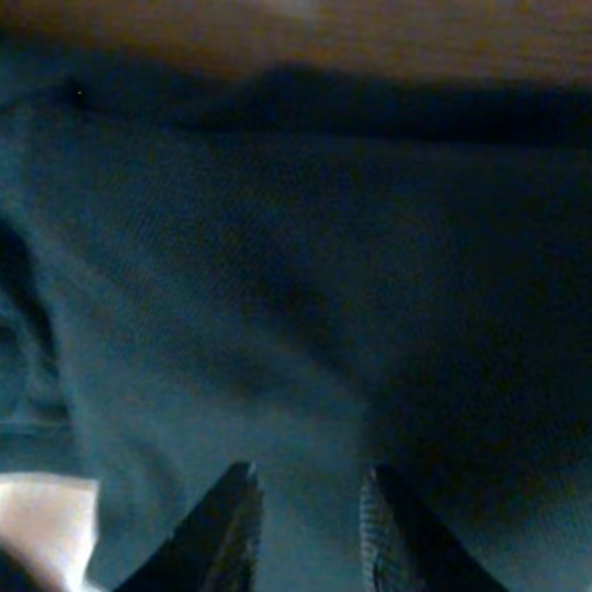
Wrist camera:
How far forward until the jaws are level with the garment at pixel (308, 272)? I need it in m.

Around 0.030 m

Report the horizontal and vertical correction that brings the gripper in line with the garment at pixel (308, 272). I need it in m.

0.000 m to the left / 0.030 m up

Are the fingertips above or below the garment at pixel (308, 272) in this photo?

Below

